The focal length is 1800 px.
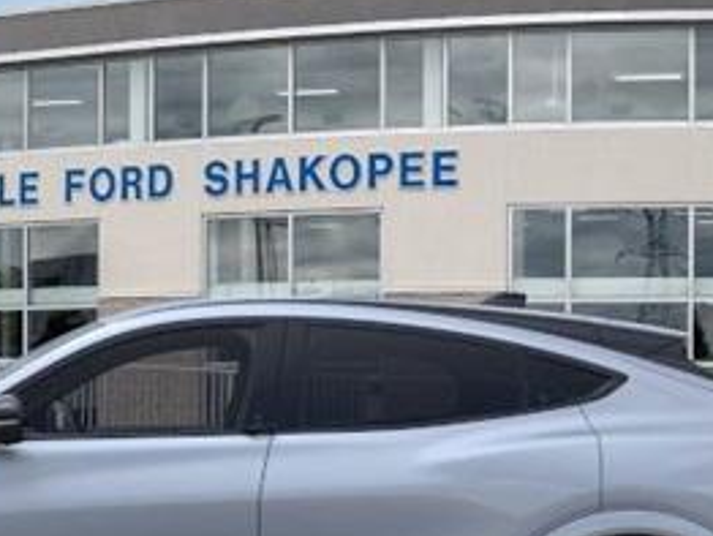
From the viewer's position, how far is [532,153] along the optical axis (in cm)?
2573

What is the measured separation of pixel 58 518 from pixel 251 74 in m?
21.6

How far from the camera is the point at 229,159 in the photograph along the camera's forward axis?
26957 millimetres

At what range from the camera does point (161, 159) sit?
27406mm

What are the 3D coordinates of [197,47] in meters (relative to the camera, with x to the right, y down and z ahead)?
(-2.42, -3.34, 27.52)

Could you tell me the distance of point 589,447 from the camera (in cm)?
626

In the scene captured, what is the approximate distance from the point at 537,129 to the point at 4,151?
869cm

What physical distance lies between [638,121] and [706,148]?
995 mm

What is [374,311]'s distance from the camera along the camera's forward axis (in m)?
6.46

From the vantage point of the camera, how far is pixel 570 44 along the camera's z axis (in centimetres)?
2606

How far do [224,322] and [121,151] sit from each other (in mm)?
21686

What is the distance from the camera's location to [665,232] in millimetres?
25509

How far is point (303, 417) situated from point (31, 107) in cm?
2320

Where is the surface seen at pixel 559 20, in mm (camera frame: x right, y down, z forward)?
(2800, -3436, 25864)

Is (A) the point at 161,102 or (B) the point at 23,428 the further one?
(A) the point at 161,102

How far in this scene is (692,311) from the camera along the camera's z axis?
83.0 ft

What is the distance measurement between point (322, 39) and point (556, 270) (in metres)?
4.89

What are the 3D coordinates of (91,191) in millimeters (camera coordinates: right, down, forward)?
(-4101, -1190, 27810)

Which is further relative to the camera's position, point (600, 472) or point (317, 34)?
point (317, 34)

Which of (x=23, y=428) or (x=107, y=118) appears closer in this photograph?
(x=23, y=428)

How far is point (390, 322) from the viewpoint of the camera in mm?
6455
